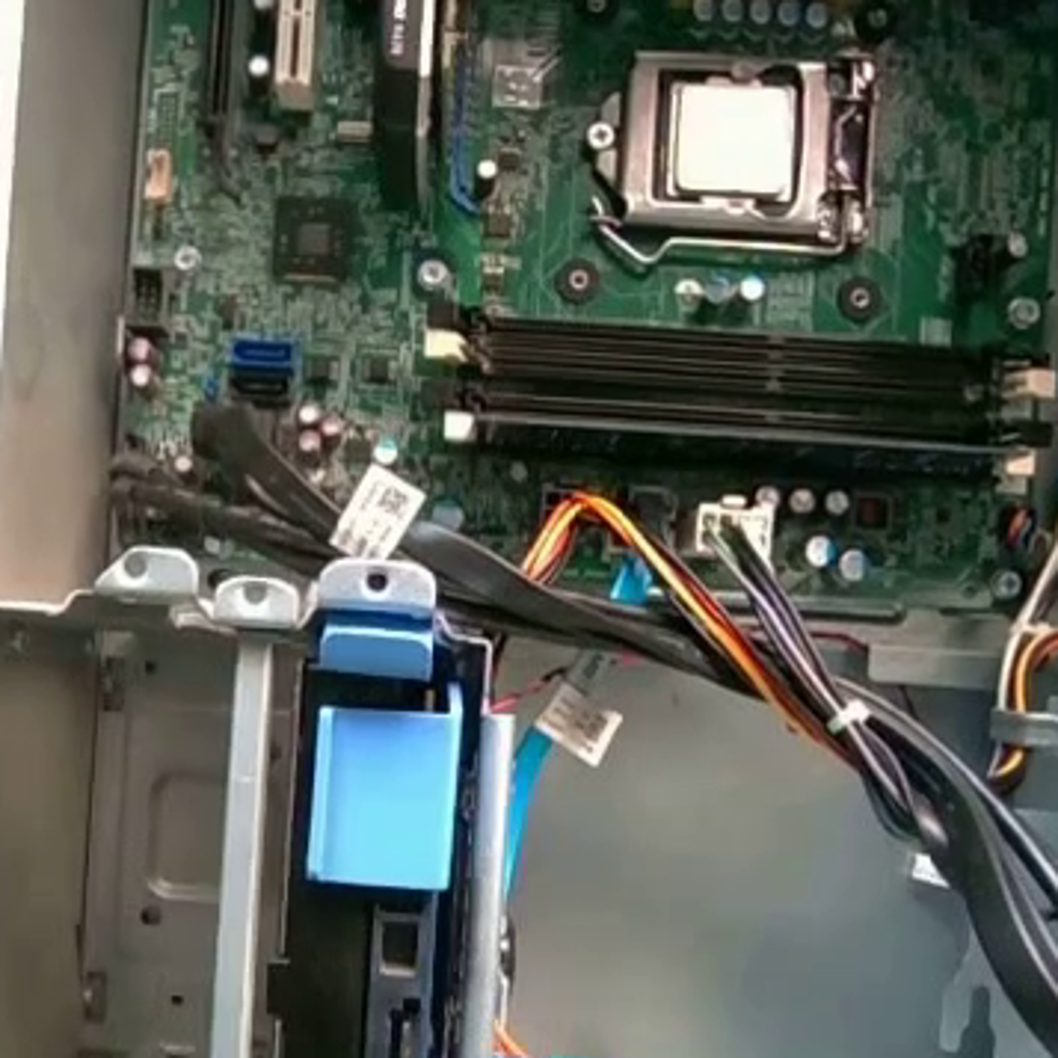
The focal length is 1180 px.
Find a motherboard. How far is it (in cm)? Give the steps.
Location: (671, 232)
Endpoints: (136, 258), (1051, 288)
Span in the image = √((1051 - 136)² + (288 - 258)²) = 915 px
True span ≈ 24.3 cm
Depth = focal length · true span / span in the image = 1180 · 24.3 / 915 = 31.3 cm
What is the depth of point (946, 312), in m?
0.308
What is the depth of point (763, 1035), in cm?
33.0
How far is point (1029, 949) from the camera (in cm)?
21.1
